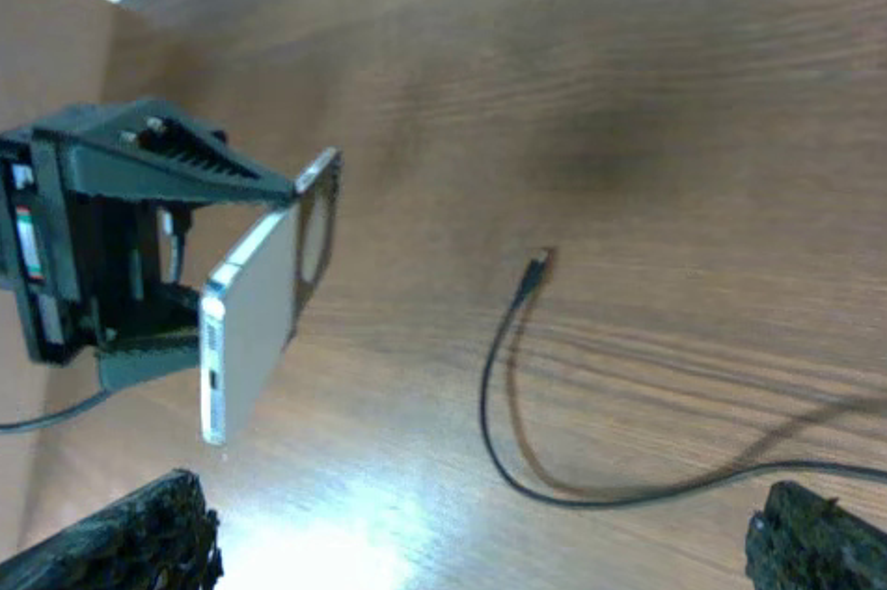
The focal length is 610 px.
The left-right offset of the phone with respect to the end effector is 8.7 centimeters left.
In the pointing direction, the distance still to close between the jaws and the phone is 13.4 centimeters.
